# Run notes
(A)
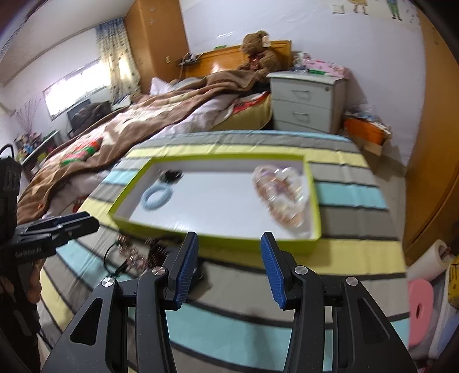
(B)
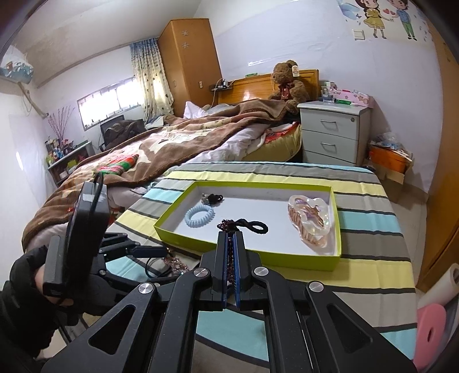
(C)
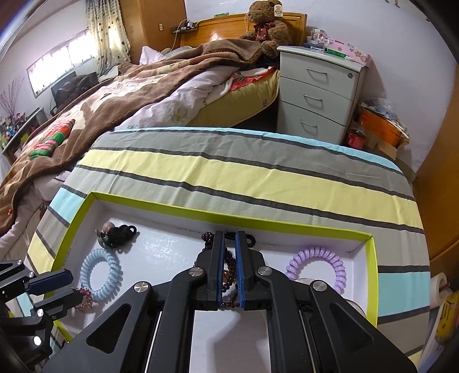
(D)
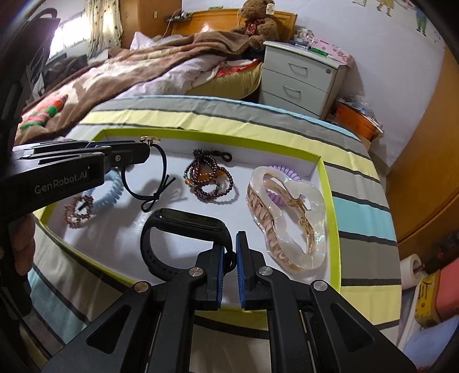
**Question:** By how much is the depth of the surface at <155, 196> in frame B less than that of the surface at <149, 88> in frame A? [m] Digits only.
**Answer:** 1.515

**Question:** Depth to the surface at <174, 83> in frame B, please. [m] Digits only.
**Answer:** 2.124

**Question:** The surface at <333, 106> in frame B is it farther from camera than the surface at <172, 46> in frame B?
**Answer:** No.

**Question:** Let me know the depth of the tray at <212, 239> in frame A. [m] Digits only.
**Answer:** 0.174

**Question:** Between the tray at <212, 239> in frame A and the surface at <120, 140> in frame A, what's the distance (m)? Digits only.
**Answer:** 0.728

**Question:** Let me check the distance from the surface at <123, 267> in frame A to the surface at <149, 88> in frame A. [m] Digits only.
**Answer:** 2.511

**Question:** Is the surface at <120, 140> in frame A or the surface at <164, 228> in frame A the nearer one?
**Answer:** surface at <164, 228> in frame A

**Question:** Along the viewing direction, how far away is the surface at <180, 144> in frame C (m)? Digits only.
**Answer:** 0.238

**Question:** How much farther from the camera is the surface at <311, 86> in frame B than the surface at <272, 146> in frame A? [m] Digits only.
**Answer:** 0.744

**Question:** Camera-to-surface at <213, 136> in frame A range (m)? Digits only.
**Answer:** 0.412

